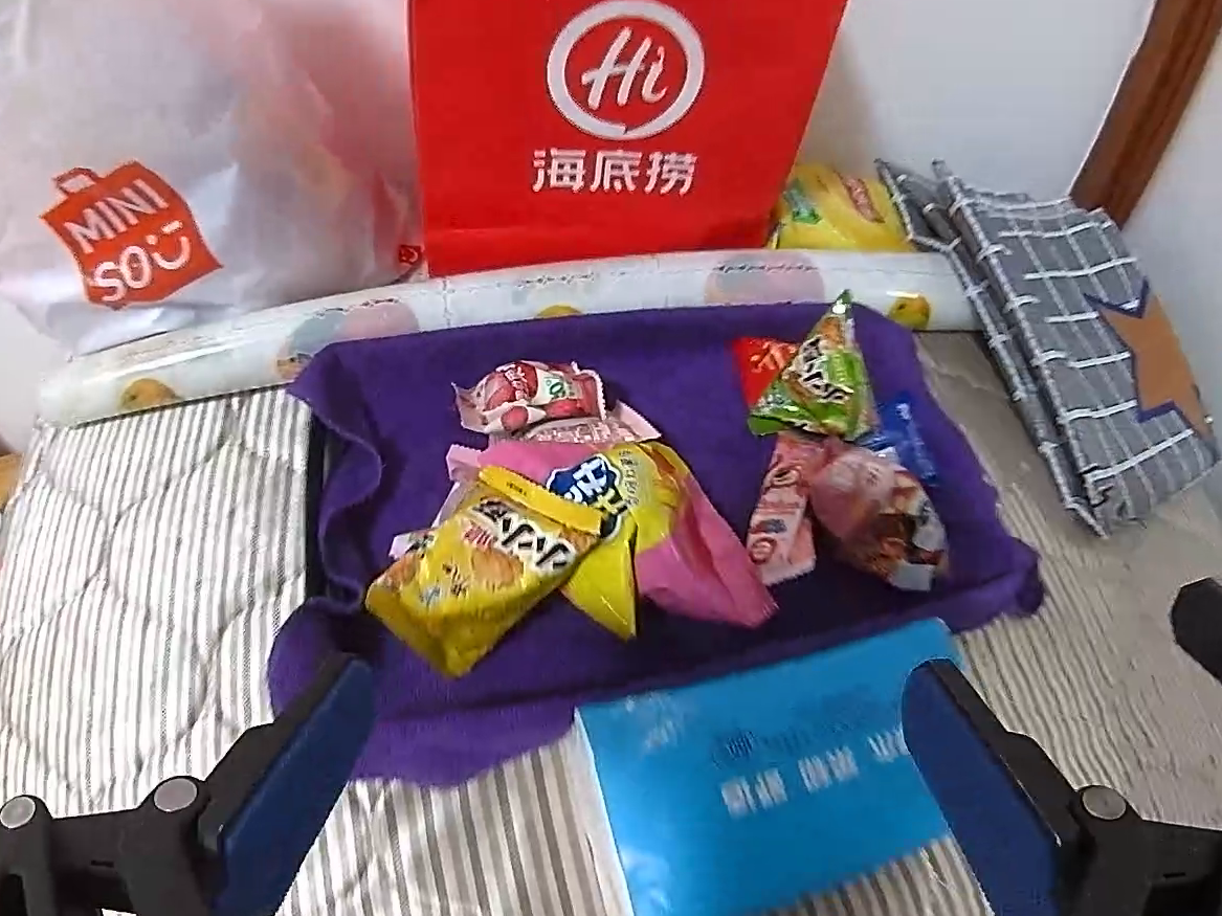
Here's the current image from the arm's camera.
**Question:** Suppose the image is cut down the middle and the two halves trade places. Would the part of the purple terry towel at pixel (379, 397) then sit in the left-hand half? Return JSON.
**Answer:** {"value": "no"}

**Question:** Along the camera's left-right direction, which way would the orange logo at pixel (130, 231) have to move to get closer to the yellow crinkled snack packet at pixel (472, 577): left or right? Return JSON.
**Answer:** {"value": "right"}

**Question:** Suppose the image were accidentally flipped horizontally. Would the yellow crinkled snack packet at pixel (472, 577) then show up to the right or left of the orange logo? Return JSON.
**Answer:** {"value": "left"}

